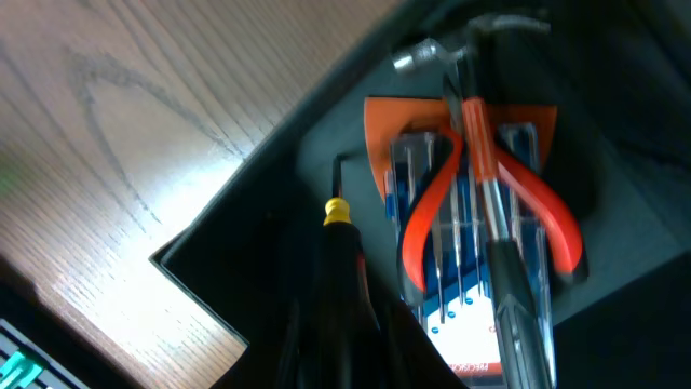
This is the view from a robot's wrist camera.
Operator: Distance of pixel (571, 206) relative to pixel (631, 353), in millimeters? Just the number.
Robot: 78
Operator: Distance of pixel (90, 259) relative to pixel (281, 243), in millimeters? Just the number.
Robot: 144
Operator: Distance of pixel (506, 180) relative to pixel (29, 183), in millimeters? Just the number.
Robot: 290
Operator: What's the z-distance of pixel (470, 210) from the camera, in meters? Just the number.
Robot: 0.163
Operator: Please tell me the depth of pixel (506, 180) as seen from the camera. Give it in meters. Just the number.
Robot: 0.151
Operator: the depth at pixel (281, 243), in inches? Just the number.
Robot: 8.5
